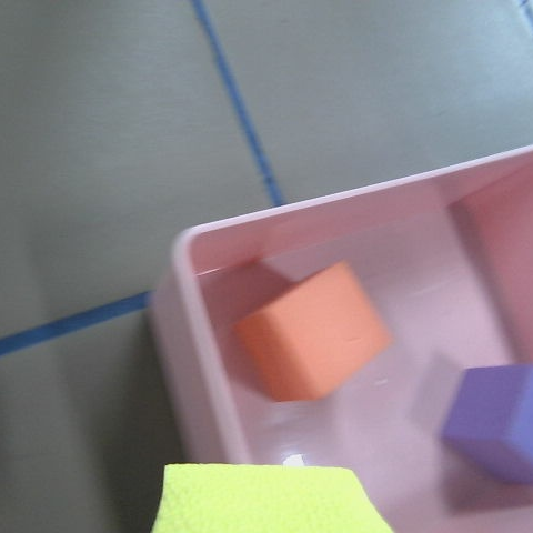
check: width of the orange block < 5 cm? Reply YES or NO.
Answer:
NO
